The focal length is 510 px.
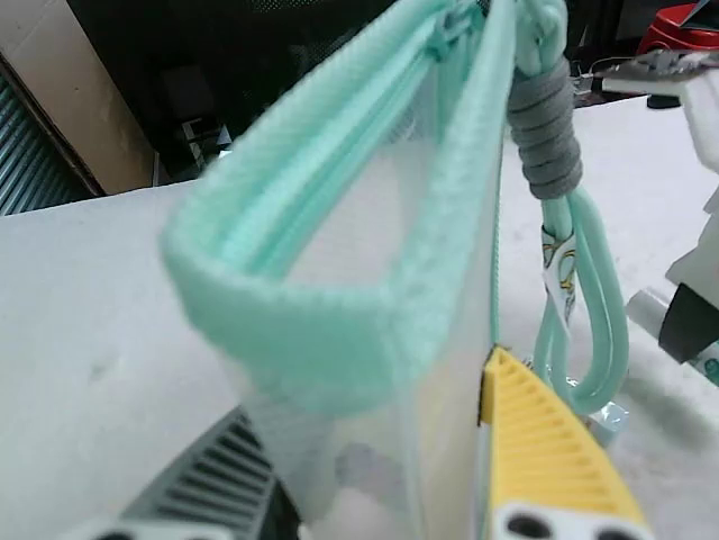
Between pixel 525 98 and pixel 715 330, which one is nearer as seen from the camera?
pixel 525 98

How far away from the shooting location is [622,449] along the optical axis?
24.0cm

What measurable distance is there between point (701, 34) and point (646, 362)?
1660 millimetres

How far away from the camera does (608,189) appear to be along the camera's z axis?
0.389m

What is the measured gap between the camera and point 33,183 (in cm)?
86.6

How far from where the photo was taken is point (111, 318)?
0.343 metres

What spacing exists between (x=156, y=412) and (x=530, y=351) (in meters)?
0.213

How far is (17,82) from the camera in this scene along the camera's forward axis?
82.1cm

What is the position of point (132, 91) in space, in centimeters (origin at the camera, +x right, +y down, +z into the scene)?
(-56.7, -44.5, 127.3)

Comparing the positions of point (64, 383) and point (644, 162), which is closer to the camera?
point (64, 383)

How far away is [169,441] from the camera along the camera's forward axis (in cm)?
27.0

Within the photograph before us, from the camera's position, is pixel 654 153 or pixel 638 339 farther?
pixel 654 153

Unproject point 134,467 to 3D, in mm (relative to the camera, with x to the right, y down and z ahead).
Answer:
(-115, 101, 261)

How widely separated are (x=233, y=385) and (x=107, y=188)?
84.8cm

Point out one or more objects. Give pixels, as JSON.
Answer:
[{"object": "pouch", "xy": [338, 282]}, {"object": "grey stopper", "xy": [545, 147]}]

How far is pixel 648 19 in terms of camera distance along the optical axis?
184.0 cm

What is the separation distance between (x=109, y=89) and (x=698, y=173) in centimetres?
120.2

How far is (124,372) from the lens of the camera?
30.8 cm
